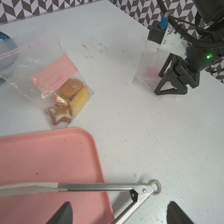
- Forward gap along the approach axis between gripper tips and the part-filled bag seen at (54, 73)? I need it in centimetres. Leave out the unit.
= 20.2
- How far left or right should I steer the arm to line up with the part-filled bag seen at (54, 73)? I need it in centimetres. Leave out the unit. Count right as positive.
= -9.9
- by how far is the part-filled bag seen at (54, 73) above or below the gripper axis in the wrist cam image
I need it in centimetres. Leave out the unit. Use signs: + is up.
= 4.1
